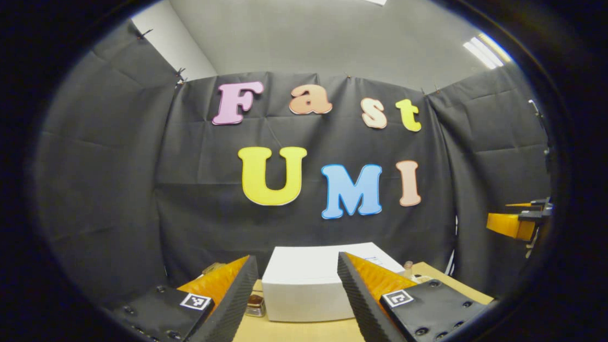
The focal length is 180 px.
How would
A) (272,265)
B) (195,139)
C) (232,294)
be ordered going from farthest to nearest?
(195,139) → (272,265) → (232,294)

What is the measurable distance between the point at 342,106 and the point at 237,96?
703 mm

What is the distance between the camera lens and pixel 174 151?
2.559 ft

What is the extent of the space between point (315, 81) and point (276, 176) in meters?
0.851

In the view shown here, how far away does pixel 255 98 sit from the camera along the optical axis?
1.020m

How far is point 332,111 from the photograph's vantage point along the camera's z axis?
1.055m

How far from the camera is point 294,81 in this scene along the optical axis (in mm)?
1113

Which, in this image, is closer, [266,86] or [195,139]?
[195,139]

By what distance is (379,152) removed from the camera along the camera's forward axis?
102.4 centimetres

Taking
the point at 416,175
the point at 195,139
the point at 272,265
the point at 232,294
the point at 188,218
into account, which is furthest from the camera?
the point at 416,175

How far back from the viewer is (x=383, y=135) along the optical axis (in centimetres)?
106.2

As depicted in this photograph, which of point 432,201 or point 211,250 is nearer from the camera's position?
point 211,250

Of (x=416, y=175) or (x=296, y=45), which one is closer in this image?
(x=416, y=175)

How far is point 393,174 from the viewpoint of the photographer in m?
1.004

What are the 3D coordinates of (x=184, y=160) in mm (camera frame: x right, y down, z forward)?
(-653, -76, 795)

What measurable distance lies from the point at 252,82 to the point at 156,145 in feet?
2.574

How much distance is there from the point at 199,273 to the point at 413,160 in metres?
1.582

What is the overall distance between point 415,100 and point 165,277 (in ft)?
7.810

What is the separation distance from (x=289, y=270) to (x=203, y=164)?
72.6cm

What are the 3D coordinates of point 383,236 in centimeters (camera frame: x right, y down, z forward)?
(48.8, 44.2, 91.8)

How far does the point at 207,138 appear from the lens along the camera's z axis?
870 millimetres

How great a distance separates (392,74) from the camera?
1698mm

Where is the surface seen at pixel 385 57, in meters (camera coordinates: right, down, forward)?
(1.029, -1.598, 1.532)
